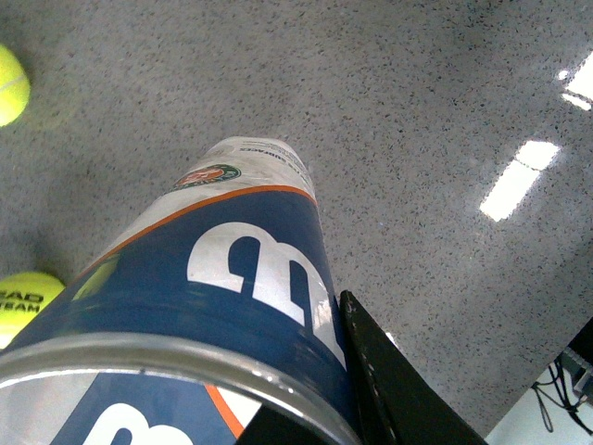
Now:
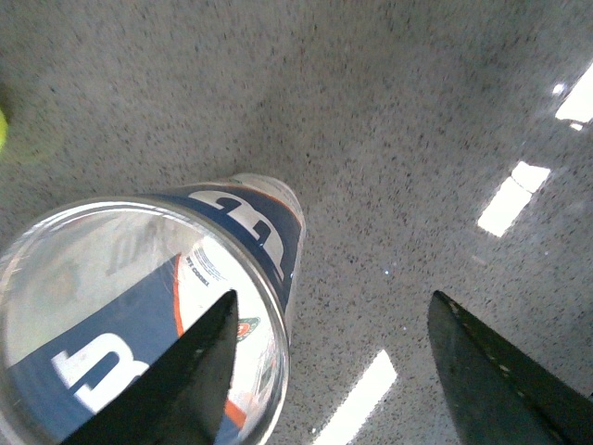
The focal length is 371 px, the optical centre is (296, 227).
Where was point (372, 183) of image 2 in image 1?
[367, 139]
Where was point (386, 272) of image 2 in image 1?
[381, 223]
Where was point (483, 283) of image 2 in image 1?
[471, 233]
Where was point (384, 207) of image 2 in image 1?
[379, 161]
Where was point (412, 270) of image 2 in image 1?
[405, 221]
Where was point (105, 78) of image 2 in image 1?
[119, 43]
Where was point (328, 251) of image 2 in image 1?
[326, 204]
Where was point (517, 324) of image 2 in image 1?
[503, 272]
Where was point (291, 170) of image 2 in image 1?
[292, 127]
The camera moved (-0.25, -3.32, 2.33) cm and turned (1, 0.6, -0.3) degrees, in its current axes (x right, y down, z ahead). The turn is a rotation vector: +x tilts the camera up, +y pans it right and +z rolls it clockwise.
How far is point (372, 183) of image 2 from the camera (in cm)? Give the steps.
Match in image 1: (367, 139)
Lens distortion: small
Corrected for the turn = (367, 139) rotated by (-1, -0.6, 0.3) degrees = (363, 146)
Parallax in y = 146 - 183 = -37 px
Pixels from centre = 146 - 227 = -81 px
Depth = (focal length · move down - pixels from centre · move ahead) / parallax = (371 · (-3.32) - (-81) · 2.33) / (-37) = (-1231.72 - (-188.73)) / (-37) = -1042.99 / (-37) = 28.2 cm
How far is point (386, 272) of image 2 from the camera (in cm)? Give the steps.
Match in image 1: (381, 223)
Lens distortion: small
Corrected for the turn = (381, 223) rotated by (-1, -0.6, 0.3) degrees = (377, 230)
Parallax in y = 230 - 272 = -42 px
Pixels from centre = 230 - 227 = 3 px
Depth = (focal length · move down - pixels from centre · move ahead) / parallax = (371 · (-3.32) - 3 · 2.33) / (-42) = (-1231.72 - 6.99) / (-42) = -1238.71 / (-42) = 29.5 cm
